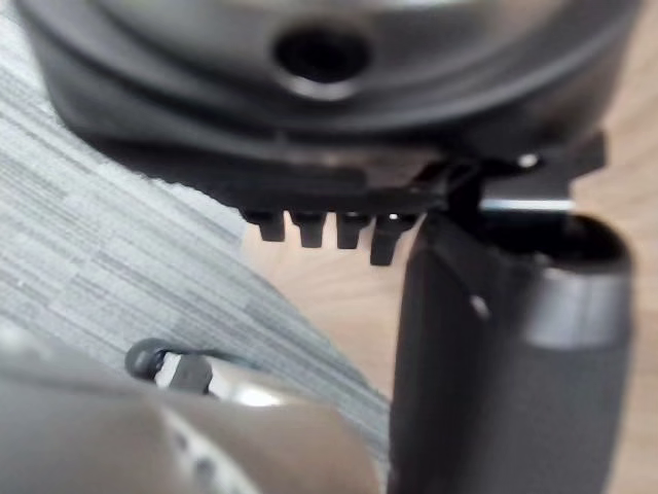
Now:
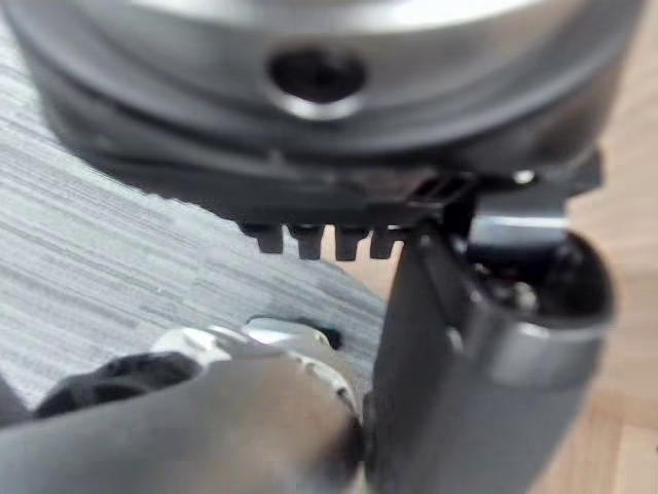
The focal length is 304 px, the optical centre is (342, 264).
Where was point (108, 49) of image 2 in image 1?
moved
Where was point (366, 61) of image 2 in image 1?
moved
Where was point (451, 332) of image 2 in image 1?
on the gripper
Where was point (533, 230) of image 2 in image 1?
moved
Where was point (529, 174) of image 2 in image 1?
moved
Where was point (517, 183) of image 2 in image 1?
moved
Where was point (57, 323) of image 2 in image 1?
out of view
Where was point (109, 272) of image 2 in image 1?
out of view
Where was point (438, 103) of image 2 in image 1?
moved
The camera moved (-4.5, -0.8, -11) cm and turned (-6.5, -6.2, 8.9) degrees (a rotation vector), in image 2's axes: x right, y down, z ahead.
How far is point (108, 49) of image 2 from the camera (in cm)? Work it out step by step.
Same point in image 1: it moved, so can't triangulate
Depth ≈ 3.8 cm
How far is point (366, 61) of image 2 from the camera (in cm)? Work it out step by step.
Same point in image 1: it moved, so can't triangulate
Depth ≈ 3.9 cm
